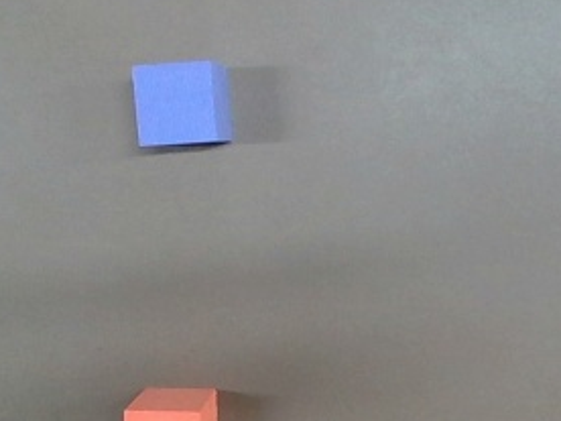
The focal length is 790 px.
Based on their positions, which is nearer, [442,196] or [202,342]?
[442,196]

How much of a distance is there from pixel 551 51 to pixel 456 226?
0.16m

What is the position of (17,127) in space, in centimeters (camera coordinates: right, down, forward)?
(-21.7, -6.9, 67.5)

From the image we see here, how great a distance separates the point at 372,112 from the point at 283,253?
0.14 m

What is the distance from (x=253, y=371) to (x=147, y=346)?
0.09 metres

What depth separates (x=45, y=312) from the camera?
69.0cm

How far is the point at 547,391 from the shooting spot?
63.6cm

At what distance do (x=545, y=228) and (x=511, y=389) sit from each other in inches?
5.43

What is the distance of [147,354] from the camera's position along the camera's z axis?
26.82 inches

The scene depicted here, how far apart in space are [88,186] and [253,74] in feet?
0.55

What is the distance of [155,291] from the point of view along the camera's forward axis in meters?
0.68

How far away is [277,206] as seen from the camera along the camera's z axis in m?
0.65

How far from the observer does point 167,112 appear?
59.4 cm

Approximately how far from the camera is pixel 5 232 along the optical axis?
0.69 m

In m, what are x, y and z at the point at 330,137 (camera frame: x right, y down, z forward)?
(0.041, -0.059, 0.640)

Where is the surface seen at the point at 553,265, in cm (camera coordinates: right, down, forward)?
(22.3, 4.5, 62.5)

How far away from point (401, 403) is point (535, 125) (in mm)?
256

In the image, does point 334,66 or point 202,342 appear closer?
point 334,66

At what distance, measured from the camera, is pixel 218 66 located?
60.8cm

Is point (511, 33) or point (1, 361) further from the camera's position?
point (1, 361)

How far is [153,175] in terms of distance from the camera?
0.66 m
